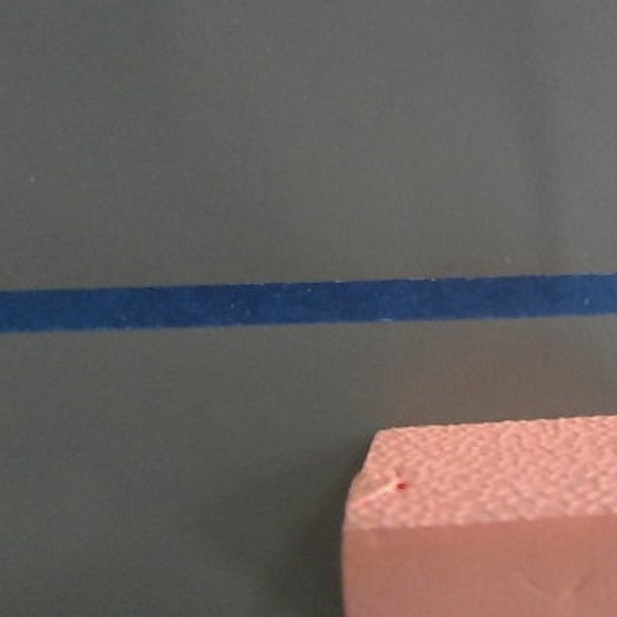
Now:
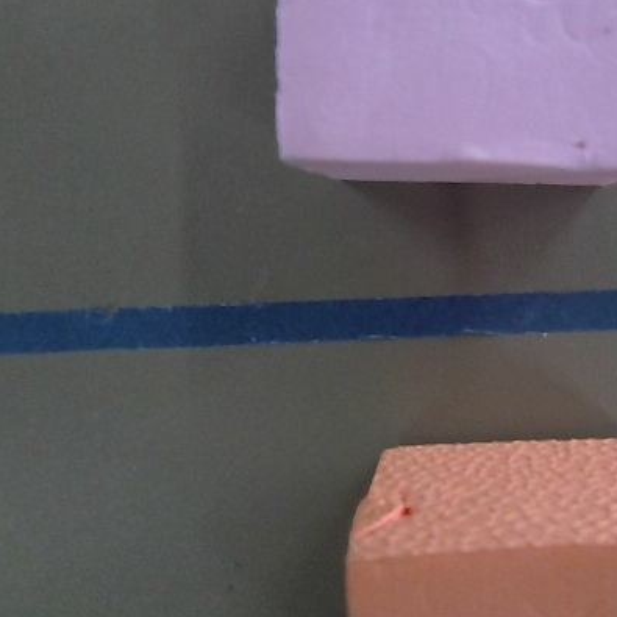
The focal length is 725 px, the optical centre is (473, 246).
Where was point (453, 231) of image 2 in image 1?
out of view
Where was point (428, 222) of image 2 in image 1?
out of view
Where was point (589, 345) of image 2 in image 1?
out of view
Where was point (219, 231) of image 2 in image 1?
out of view
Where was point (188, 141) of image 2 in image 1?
out of view
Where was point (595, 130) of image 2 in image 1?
out of view
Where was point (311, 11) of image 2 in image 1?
out of view
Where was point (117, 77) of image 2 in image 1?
out of view
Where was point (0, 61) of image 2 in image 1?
out of view
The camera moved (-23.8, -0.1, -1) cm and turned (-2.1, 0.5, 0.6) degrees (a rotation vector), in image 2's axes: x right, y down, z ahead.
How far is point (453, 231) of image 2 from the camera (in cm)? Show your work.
Match in image 1: out of view, so can't triangulate
Depth ~ 17.1 cm
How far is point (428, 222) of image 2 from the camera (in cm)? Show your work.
Match in image 1: out of view, so can't triangulate
Depth ~ 17.1 cm
